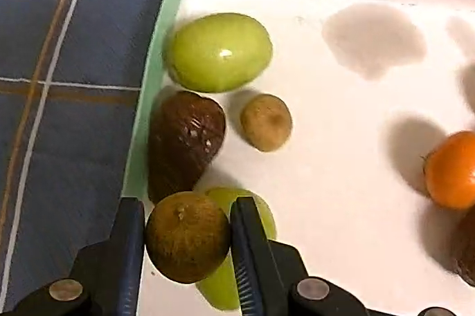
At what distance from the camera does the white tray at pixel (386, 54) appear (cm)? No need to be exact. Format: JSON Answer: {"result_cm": 21}
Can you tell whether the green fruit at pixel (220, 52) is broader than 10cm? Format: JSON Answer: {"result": false}
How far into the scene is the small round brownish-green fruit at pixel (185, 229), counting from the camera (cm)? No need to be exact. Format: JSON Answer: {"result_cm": 11}
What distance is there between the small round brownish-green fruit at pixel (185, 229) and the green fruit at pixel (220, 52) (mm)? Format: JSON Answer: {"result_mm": 103}
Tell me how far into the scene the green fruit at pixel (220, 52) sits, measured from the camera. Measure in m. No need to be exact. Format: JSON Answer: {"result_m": 0.20}
